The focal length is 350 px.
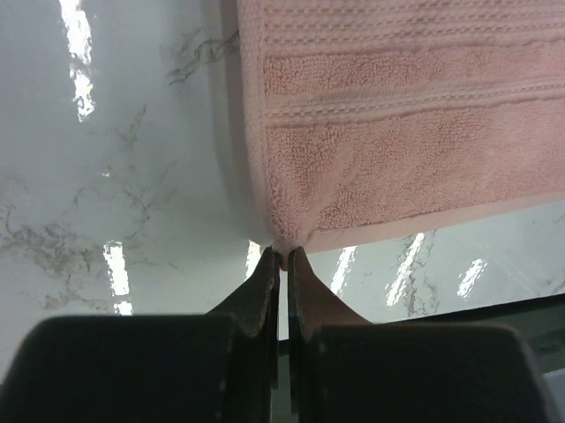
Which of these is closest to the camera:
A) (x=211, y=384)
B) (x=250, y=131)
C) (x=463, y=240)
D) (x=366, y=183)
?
(x=211, y=384)

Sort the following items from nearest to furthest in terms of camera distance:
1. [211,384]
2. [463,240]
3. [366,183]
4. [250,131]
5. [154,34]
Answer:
[211,384], [154,34], [250,131], [366,183], [463,240]

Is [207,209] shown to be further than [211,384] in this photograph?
Yes

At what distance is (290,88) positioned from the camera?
0.384 ft

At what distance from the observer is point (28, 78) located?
95mm

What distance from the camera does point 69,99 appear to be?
101 mm

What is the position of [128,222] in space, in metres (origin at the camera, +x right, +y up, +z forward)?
(-0.060, -0.004, 0.129)

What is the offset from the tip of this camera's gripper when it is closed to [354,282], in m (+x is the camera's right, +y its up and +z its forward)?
(0.038, -0.020, 0.040)

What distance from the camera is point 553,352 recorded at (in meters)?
0.33

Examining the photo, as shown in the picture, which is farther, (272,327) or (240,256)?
(240,256)

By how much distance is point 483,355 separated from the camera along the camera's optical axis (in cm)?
3.1

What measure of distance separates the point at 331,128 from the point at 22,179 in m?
0.10

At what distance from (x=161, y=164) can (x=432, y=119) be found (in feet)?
0.35

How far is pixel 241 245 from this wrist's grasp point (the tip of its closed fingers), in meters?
0.02

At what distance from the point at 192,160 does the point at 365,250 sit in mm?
99

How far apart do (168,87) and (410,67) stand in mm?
85

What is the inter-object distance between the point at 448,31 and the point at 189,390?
13.9 centimetres

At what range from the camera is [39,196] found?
0.11 m

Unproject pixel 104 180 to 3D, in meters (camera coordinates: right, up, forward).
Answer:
(-0.062, 0.011, 0.117)

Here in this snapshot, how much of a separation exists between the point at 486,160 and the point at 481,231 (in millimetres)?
57

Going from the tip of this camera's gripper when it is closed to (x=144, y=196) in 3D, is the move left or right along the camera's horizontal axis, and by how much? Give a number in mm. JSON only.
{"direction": "left", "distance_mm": 50}

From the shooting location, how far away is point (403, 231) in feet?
0.55

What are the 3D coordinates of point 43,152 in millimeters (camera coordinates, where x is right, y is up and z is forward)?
(-76, 19, 107)

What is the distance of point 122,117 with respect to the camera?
108 millimetres

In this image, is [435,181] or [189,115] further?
[435,181]

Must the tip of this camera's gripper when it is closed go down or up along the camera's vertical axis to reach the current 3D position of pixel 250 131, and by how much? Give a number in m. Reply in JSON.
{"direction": "up", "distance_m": 0.047}

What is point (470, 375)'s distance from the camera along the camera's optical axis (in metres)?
0.03
